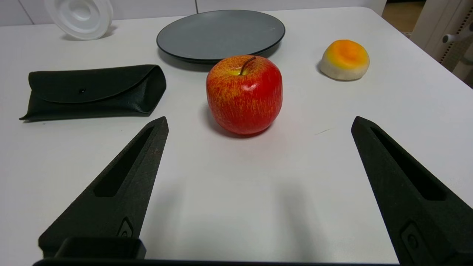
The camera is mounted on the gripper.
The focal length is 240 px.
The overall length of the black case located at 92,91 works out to 0.17 m.
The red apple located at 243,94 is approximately 0.07 m in width.
